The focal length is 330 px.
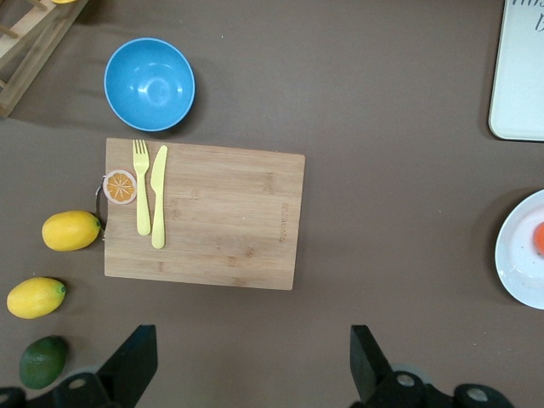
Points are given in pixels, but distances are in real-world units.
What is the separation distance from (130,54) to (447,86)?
51.6 centimetres

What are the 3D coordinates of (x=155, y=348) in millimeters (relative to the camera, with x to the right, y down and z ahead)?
(-55, 65, 151)

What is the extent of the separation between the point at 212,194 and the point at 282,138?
150 millimetres

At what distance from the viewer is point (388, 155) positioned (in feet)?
1.861

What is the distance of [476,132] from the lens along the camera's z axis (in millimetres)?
567

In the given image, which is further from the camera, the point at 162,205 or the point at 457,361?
the point at 457,361

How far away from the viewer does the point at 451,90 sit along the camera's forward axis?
55.6 cm

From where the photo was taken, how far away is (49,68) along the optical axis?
528 mm

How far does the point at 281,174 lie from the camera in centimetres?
55.4

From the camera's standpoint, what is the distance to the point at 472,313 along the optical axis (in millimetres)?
612

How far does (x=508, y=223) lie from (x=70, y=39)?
795 millimetres

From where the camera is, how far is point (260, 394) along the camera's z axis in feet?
2.027

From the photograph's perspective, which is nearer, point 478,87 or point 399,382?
point 399,382

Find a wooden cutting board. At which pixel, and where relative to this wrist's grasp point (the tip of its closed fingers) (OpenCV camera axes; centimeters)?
(205, 215), offset (-10.7, -4.9, 39.4)

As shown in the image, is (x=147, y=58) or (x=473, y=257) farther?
(x=473, y=257)

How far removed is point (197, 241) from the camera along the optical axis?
565mm

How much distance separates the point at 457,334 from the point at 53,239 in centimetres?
72.4

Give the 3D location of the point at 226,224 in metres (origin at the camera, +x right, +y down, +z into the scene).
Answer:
(-0.082, 0.029, 0.562)
